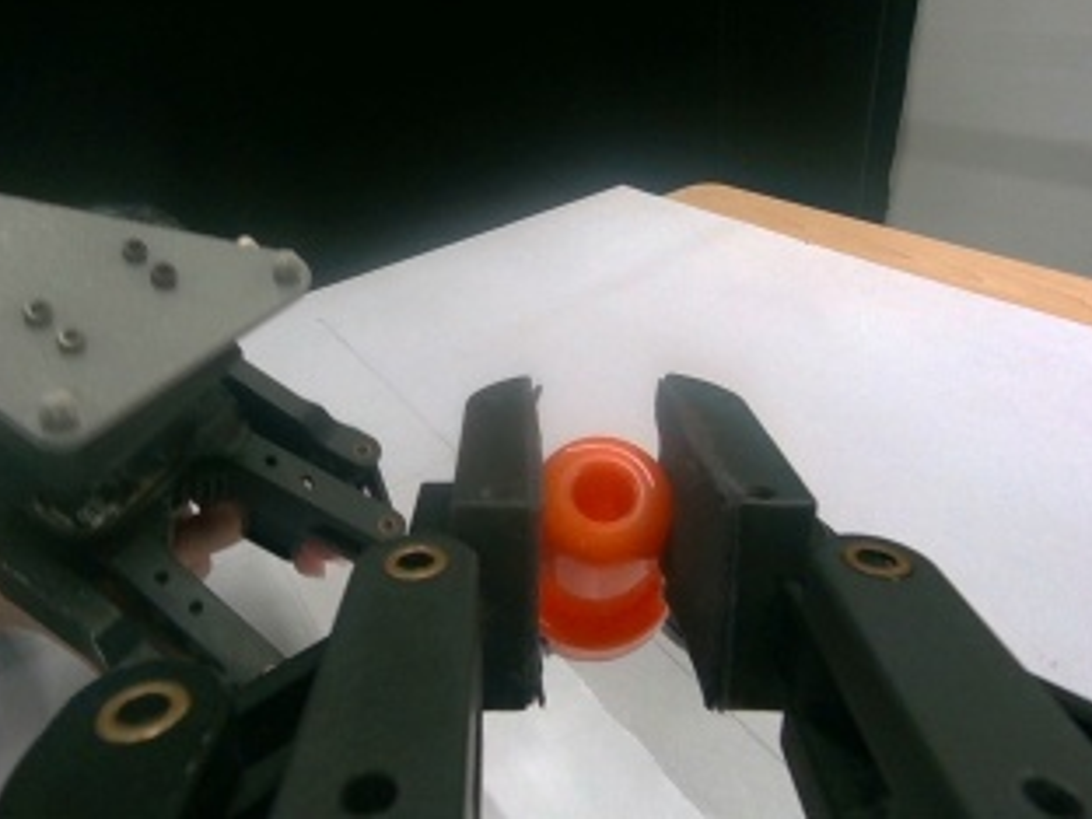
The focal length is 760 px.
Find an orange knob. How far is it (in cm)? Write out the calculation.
Position in the image: (607, 488)
Edge pixels: (601, 657), (609, 440)
Size in the image = sqrt((609 - 601)**2 + (657 - 440)**2) = 217 px
Real size ~ 2.7 cm
Depth = focal length * real size / size in the image = 760 * 2.7 / 217 = 9.5 cm
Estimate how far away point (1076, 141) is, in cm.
135.3
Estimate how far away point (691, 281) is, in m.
0.484
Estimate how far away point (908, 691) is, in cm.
5.4
